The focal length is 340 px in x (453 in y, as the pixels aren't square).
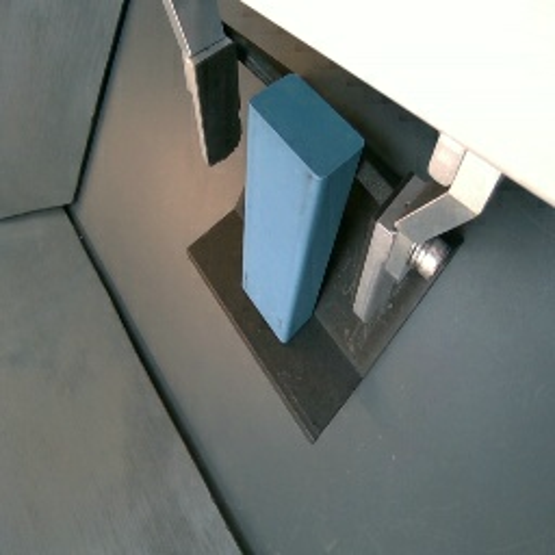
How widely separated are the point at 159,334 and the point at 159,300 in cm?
2.4

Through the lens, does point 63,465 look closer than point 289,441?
No

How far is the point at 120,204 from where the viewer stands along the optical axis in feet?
1.049

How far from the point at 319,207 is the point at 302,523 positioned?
0.184 m

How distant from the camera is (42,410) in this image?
0.292m

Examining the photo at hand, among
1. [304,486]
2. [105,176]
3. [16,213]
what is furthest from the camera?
[16,213]

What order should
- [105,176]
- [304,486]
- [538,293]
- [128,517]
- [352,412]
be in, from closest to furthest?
[538,293], [352,412], [304,486], [128,517], [105,176]

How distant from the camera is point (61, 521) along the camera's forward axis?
263 millimetres

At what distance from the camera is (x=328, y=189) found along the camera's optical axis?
12.2cm

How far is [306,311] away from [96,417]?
0.212 metres

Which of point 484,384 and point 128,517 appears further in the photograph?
point 128,517

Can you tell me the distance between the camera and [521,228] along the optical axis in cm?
15.4

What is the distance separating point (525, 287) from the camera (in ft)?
0.507

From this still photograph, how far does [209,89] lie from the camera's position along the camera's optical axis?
0.449 ft

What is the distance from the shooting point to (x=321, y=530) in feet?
0.739

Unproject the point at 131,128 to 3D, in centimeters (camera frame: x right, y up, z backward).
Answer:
(-12.6, 10.0, -30.2)

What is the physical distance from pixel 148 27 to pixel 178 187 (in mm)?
105

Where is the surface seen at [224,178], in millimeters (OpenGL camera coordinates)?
(-34, 54, -247)

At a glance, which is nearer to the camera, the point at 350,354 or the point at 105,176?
the point at 350,354

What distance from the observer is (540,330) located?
15.3 cm

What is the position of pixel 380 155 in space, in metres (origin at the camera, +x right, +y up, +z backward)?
(0.060, 0.051, -0.186)

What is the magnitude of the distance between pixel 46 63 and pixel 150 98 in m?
0.106

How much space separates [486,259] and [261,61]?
12.8 cm
